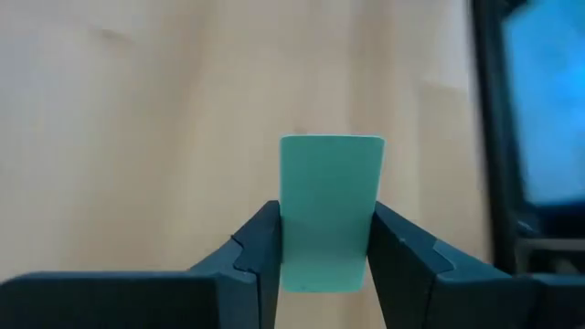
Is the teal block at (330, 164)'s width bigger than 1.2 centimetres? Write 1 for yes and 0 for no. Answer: 1
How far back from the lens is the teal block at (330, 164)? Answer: 8.7 centimetres.
